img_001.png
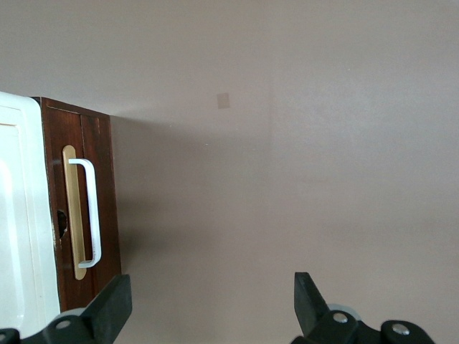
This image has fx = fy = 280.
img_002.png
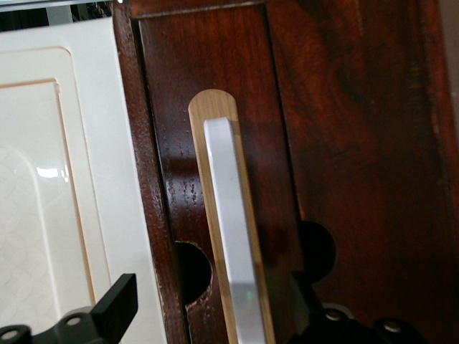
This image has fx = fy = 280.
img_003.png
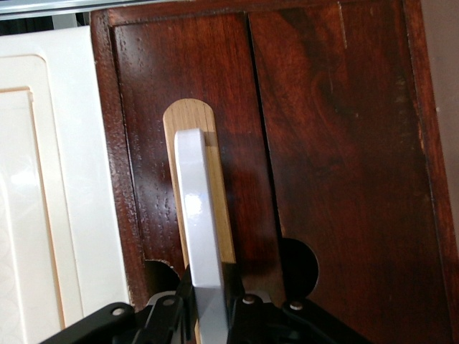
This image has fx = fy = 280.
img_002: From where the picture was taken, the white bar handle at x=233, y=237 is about fifteen centimetres away.
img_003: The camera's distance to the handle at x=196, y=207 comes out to thirteen centimetres.
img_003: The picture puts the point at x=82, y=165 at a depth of seventeen centimetres.
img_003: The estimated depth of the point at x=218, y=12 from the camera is sixteen centimetres.
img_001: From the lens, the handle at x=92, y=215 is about forty-four centimetres away.
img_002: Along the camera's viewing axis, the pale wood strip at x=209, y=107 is seventeen centimetres out.
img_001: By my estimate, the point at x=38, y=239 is thirty-five centimetres from the camera.
